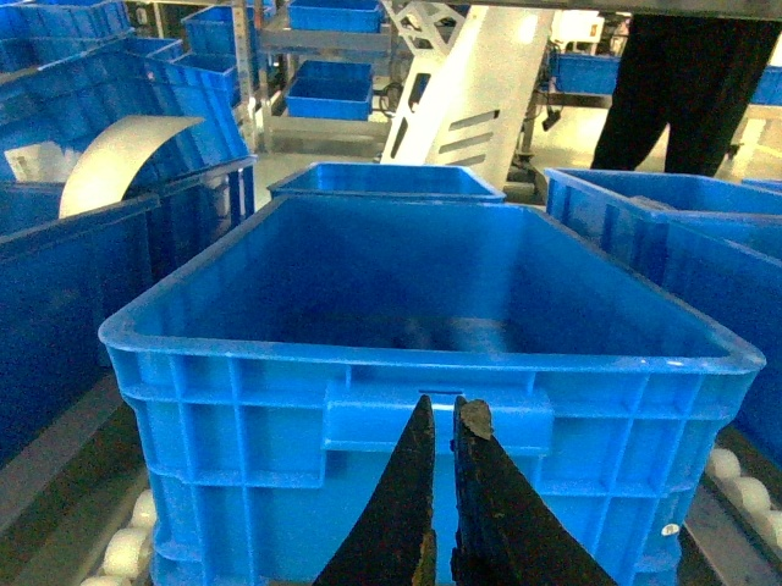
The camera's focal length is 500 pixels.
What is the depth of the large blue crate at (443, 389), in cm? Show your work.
Physical span ≈ 29.5 cm
Opposite edges: (121, 391), (746, 389)
Apparent span = sqrt((746 - 121)^2 + (391 - 389)^2) = 625 px
Depth = focal length * physical span / apparent span = 500 * 29.5 / 625 = 23.6 cm
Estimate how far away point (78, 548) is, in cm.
31.7
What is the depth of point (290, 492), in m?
0.255
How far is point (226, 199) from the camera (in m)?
0.872
